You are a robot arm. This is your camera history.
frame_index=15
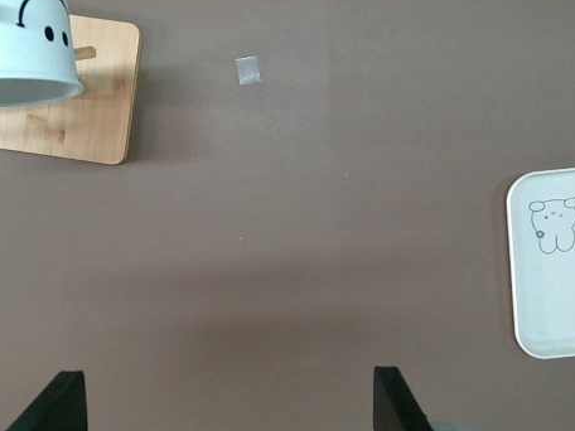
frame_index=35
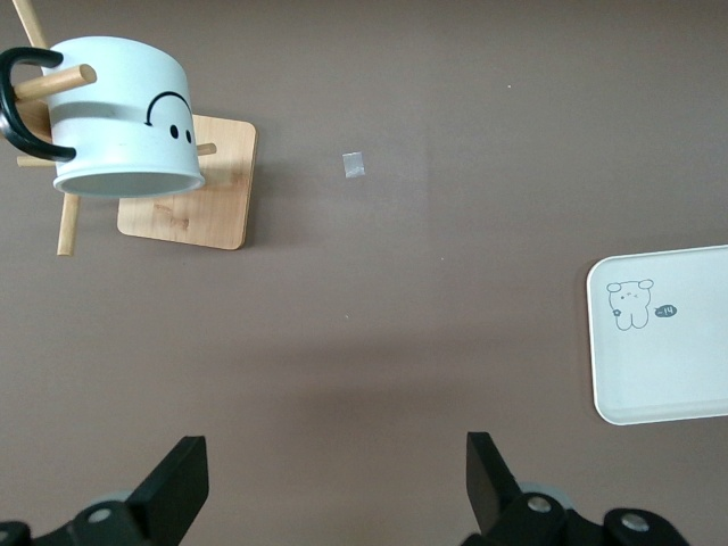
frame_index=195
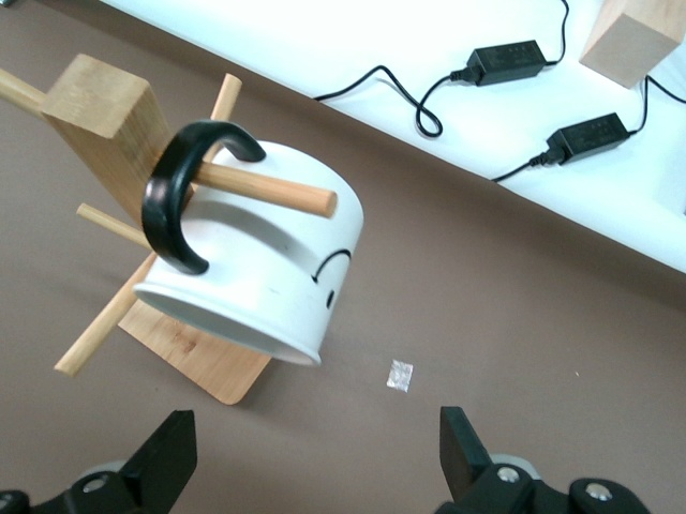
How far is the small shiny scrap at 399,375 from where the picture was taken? 454 millimetres
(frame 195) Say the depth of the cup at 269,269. 171 millimetres
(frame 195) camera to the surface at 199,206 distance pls 180 millimetres
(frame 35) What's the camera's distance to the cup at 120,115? 271 millimetres
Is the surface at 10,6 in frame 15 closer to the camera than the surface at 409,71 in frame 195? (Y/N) Y
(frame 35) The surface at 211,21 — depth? 544 millimetres
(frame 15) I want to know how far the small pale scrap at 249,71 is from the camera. 545 millimetres
